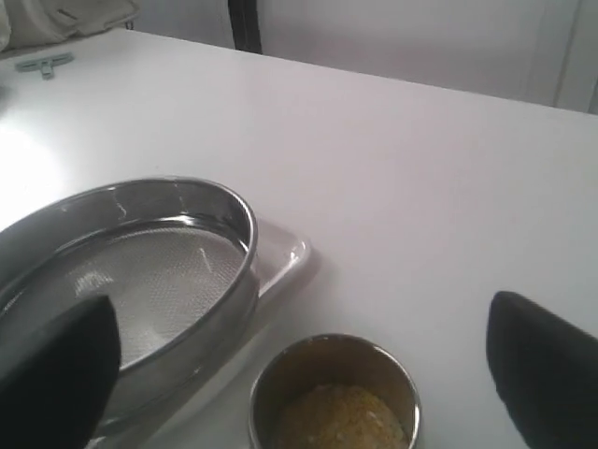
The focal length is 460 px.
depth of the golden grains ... 219 mm
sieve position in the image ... x=234, y=281
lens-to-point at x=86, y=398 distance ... 87 mm
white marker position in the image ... white marker not visible
